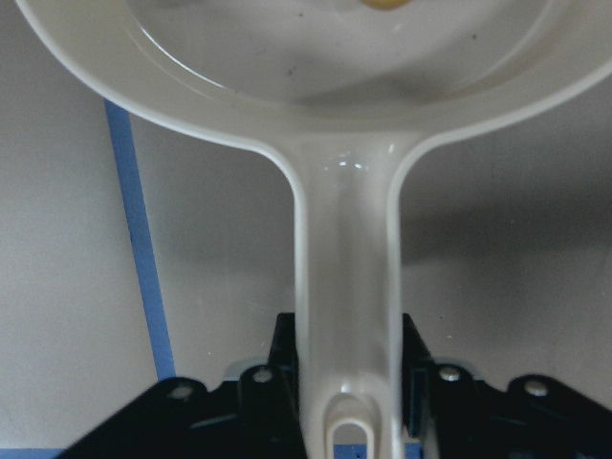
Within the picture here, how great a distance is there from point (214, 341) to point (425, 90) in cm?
14.8

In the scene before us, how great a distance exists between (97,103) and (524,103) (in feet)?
0.55

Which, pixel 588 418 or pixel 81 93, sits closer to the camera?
pixel 588 418

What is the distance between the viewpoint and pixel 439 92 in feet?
0.58

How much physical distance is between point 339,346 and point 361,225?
3.9 cm

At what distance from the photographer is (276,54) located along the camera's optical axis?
0.18m

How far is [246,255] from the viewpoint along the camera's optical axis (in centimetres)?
20.4

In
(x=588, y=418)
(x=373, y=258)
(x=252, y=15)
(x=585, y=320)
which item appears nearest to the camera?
(x=588, y=418)

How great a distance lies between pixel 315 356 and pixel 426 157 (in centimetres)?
9.9

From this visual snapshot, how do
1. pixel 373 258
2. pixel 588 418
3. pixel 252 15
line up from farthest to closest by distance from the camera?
pixel 252 15
pixel 373 258
pixel 588 418

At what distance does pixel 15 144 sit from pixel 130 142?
0.173 ft

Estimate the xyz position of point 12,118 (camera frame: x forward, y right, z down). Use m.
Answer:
(0.195, -0.132, -0.048)

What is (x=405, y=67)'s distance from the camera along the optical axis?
177 millimetres

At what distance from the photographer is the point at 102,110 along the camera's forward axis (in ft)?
0.63

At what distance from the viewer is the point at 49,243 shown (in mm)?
208

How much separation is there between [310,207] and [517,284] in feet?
0.38

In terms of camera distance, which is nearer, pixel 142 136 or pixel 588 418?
pixel 588 418

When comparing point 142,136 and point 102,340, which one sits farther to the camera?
point 102,340

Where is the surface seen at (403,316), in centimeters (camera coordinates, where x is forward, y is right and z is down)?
(14.2, 2.8, 2.8)

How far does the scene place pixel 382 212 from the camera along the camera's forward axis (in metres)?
0.14

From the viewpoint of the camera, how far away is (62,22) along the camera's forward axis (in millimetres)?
146

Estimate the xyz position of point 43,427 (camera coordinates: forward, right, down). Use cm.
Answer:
(23.4, -14.2, 10.5)

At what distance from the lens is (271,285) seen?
0.21 m
